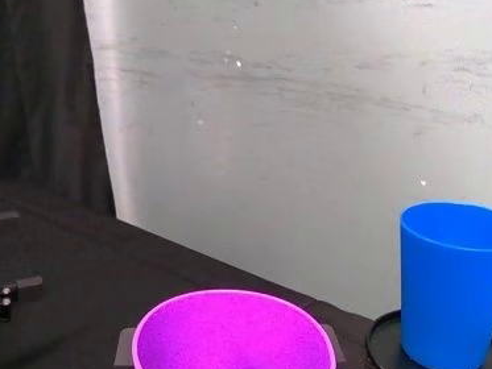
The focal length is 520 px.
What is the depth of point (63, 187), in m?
1.058
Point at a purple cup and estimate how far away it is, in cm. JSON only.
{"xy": [235, 365], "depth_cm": 16.5}
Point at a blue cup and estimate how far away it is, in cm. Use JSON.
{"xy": [461, 301], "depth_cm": 26.1}
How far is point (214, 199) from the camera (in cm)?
99.8
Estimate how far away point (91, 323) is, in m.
0.494
